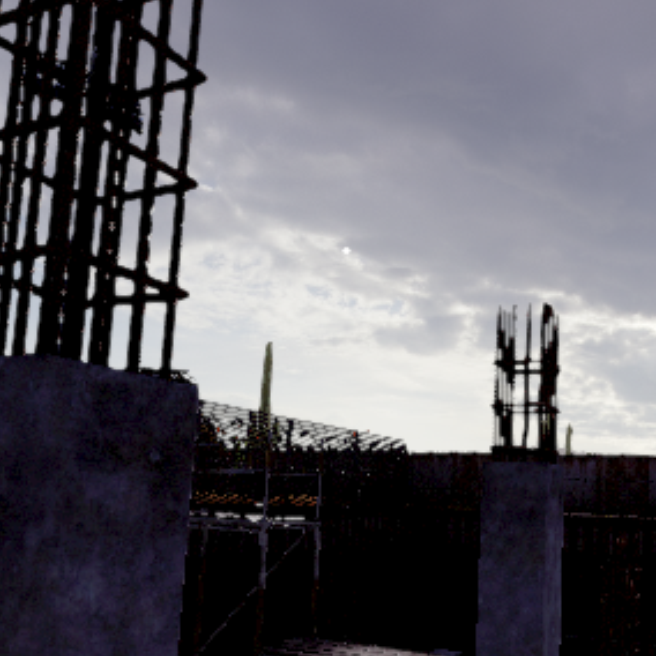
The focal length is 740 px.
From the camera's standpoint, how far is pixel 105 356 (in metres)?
2.80

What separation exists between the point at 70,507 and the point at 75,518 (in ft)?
0.12

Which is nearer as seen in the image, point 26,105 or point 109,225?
point 109,225

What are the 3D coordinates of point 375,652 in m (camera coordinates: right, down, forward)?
(0.75, 5.12, 11.09)

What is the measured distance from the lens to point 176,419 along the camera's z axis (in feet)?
8.37

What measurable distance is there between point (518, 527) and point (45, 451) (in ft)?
16.4

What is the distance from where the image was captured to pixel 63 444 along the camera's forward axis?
218 centimetres

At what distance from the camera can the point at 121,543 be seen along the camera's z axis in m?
2.31

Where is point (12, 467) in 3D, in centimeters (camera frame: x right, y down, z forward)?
(-85, 40, 214)

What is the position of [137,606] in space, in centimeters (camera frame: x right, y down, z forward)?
(-59, 88, 233)

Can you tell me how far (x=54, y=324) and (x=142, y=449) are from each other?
1.50 ft

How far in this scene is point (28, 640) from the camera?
2.03 metres

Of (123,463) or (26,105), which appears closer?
(123,463)

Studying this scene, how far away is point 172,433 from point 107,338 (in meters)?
0.50

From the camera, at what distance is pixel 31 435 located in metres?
2.12

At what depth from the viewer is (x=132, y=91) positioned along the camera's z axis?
3.03 metres

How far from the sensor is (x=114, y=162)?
2523mm

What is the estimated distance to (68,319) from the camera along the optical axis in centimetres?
1736

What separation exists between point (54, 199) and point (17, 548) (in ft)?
4.35

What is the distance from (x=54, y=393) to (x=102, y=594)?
24.2 inches
